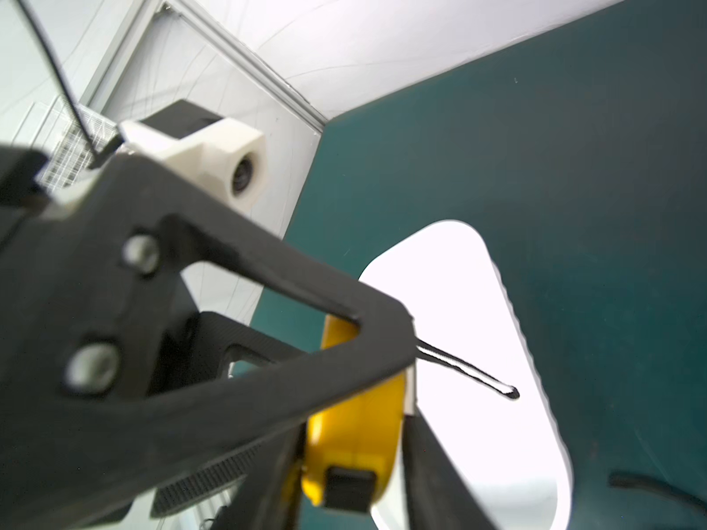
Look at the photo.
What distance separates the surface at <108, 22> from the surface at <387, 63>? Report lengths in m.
0.473 metres.
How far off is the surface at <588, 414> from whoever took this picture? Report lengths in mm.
235 millimetres.
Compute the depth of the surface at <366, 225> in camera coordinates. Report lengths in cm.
49.6 centimetres.
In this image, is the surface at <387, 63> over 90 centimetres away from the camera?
No.
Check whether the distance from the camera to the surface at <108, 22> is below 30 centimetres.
No.
